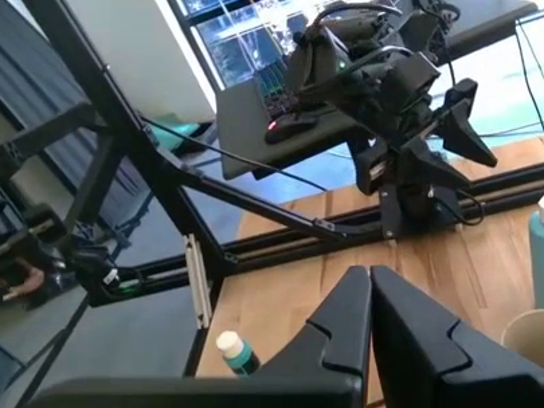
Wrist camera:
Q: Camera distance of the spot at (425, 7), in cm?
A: About 62 centimeters.
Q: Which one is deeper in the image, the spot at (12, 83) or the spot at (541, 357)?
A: The spot at (12, 83), it's more distant.
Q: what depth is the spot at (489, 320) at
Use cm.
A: Approximately 50 centimeters.
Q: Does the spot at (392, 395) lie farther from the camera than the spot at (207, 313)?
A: no
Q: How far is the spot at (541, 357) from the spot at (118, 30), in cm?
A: Straight line: 367 centimeters.
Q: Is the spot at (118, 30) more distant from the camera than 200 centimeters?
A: yes
